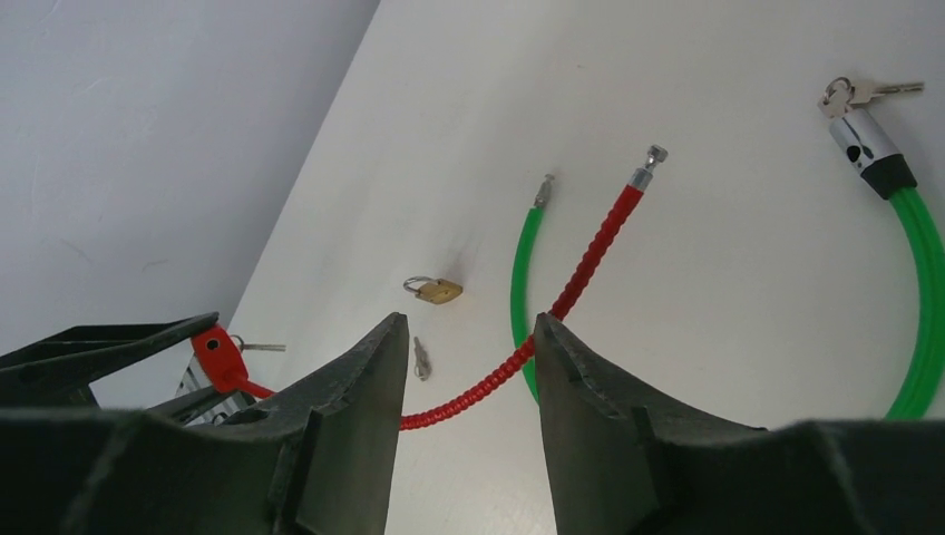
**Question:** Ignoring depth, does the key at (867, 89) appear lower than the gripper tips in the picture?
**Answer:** no

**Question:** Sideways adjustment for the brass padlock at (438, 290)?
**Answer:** 3.5 cm left

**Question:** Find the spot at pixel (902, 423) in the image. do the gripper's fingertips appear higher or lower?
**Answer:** higher

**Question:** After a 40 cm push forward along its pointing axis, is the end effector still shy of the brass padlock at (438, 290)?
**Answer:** no

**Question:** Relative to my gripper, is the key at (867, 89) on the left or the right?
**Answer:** right

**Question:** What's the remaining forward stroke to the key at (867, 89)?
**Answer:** 19.9 cm

